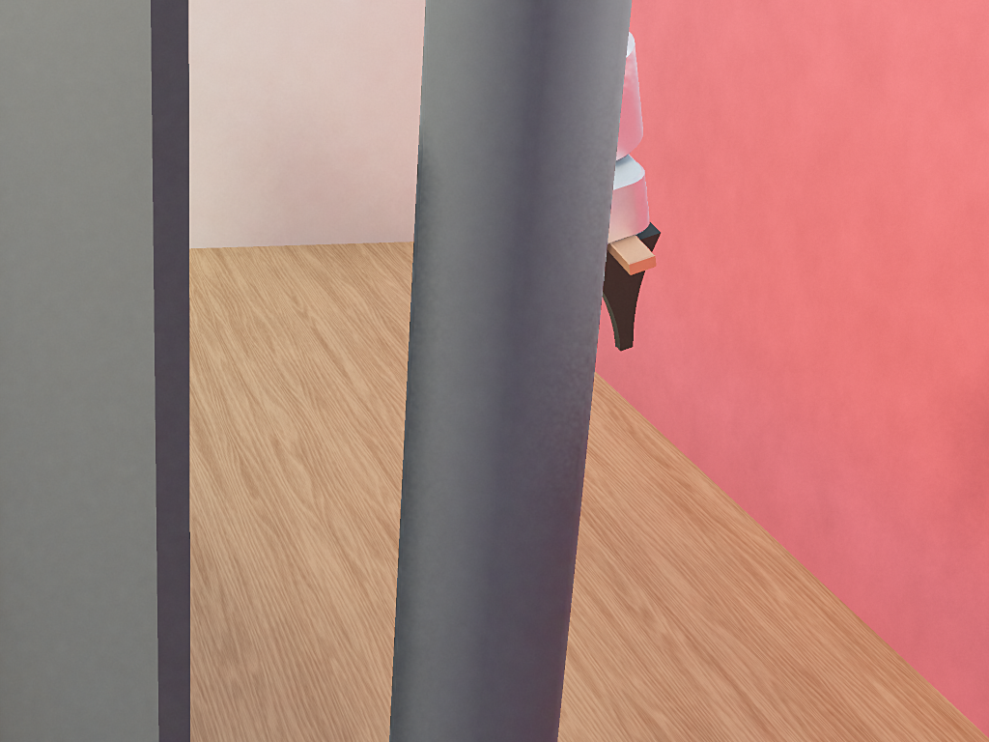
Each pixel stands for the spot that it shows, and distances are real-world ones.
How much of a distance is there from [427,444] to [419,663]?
0.190 feet

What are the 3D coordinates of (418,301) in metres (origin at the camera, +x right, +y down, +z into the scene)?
(-0.017, -0.015, 0.338)

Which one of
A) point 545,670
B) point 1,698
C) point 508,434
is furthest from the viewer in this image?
point 1,698

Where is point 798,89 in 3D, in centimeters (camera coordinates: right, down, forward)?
(24.5, -22.7, 121.7)

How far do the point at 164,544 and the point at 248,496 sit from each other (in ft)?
2.416

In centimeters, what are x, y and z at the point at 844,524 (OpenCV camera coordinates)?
(27.6, 12.1, 119.0)

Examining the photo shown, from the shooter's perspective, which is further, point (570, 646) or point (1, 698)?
point (570, 646)

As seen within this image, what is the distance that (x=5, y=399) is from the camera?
0.510 m

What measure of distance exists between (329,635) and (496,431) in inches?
23.81

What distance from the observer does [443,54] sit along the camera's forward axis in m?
0.313

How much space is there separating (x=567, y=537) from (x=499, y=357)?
5.3cm

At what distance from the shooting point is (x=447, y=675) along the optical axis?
0.363 m

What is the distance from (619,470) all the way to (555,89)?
34.43 inches

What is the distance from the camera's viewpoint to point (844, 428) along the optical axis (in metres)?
1.182

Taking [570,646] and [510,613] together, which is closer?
[510,613]

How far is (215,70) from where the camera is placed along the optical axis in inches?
61.39

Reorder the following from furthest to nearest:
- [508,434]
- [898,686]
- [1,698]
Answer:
[898,686] > [1,698] > [508,434]

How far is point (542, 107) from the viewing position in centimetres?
30.8

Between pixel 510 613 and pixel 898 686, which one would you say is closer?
pixel 510 613

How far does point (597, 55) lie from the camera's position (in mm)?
310

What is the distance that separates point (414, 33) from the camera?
5.301 feet

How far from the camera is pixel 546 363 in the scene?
33.2 centimetres

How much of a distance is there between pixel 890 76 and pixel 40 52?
81.8 cm
